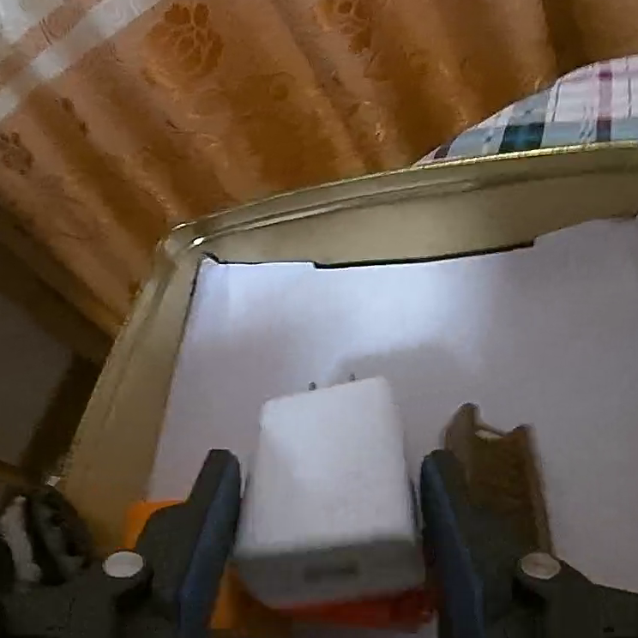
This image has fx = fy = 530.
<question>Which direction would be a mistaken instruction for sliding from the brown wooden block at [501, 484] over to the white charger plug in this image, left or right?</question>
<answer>right</answer>
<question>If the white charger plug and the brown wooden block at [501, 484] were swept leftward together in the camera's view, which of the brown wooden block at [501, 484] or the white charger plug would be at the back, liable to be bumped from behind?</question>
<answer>the brown wooden block</answer>
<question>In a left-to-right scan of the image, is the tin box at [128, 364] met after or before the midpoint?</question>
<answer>before</answer>
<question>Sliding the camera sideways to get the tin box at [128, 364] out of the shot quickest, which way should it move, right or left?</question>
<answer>right</answer>
